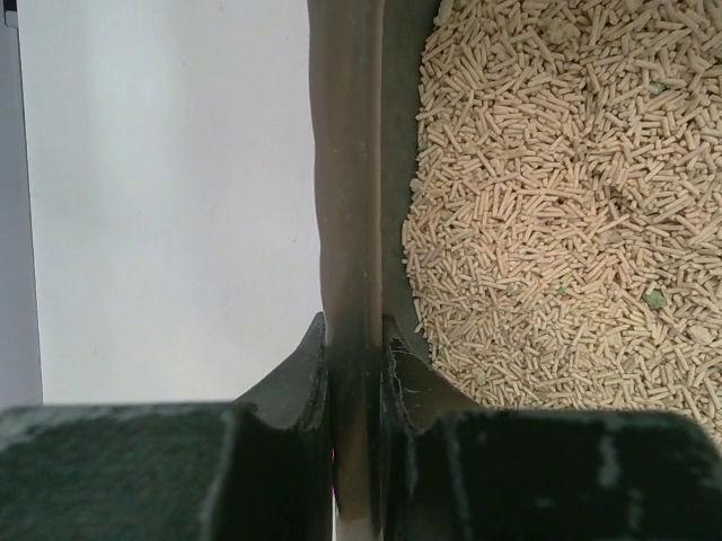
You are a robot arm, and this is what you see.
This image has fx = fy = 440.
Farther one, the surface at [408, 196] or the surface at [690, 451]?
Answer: surface at [408, 196]
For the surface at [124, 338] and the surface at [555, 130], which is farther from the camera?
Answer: surface at [124, 338]
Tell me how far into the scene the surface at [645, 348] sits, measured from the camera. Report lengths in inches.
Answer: 6.1
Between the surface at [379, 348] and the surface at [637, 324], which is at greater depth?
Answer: surface at [637, 324]
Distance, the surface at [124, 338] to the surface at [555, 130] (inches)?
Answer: 11.2
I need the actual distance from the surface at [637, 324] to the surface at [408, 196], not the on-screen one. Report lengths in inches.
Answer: 3.8
